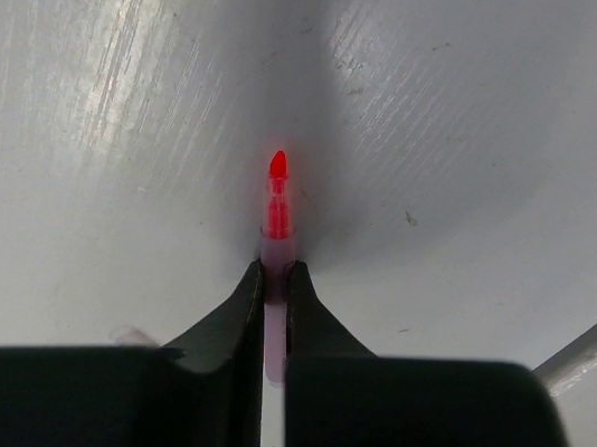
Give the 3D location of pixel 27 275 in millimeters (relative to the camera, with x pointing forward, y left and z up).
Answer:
(140, 88, -17)

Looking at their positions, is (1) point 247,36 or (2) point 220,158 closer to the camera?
(1) point 247,36

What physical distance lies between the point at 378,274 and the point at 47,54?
11.5 centimetres

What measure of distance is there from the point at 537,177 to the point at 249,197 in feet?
0.279

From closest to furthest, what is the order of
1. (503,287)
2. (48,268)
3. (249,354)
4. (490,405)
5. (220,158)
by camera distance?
(490,405)
(249,354)
(220,158)
(48,268)
(503,287)

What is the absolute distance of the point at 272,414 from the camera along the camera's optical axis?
0.164 feet

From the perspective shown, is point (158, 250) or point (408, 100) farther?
point (158, 250)

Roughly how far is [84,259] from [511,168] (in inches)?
5.22

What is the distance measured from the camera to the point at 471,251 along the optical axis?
5.82 inches

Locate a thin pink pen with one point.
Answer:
(276, 238)

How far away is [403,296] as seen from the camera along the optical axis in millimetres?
161

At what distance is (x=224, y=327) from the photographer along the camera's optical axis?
3.47 inches

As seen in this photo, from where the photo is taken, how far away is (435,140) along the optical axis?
11.8 centimetres

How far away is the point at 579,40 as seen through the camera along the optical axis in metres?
0.103

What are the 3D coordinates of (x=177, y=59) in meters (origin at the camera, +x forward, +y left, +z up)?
(0.099, 0.028, 0.038)

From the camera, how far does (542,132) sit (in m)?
0.119

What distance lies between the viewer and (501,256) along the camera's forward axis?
5.92 inches

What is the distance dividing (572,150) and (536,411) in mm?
116
